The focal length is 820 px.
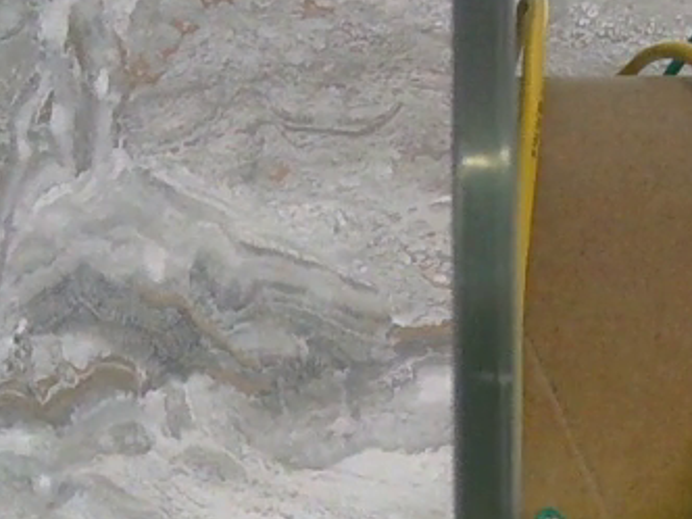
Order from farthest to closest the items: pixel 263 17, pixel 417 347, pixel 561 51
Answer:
1. pixel 263 17
2. pixel 417 347
3. pixel 561 51

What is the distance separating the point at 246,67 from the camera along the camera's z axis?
334 mm

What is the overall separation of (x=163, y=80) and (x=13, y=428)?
0.17 m

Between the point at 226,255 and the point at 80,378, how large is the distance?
0.09 metres

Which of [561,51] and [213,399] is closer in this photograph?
[561,51]

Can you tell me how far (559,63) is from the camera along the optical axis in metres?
0.29

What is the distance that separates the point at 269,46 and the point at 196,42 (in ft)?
0.10

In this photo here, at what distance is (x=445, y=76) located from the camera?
30.4 cm

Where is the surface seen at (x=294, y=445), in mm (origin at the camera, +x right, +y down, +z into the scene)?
(-20, 75, 331)

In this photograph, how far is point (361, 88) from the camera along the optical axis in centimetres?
31.7

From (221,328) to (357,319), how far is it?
0.06 m

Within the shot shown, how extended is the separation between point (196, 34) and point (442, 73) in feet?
0.33

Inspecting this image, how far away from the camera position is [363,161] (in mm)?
317

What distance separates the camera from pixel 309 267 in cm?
32.6

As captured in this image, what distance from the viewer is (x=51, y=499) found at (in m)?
0.38

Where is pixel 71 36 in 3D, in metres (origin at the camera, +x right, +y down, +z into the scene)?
(-0.110, -0.089, 0.363)

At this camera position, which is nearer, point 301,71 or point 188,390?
point 301,71

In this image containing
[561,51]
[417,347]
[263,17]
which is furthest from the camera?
[263,17]

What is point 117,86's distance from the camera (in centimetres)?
35.6

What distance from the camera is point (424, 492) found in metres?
0.31

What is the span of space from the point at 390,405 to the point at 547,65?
0.14 m

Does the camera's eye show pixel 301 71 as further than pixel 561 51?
Yes

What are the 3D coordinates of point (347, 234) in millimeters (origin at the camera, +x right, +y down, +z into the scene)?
(1, -9, 320)
